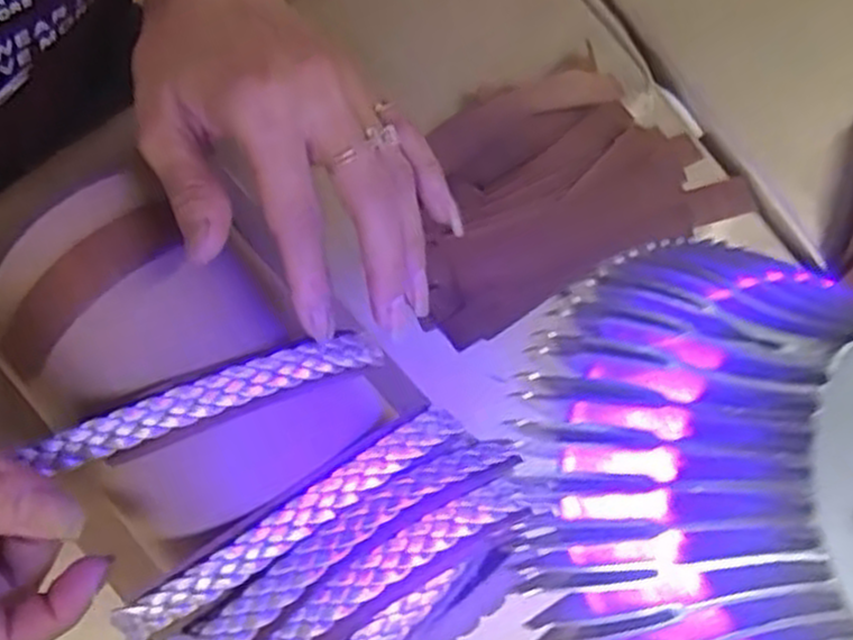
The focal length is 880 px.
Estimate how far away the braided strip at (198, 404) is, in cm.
30.0
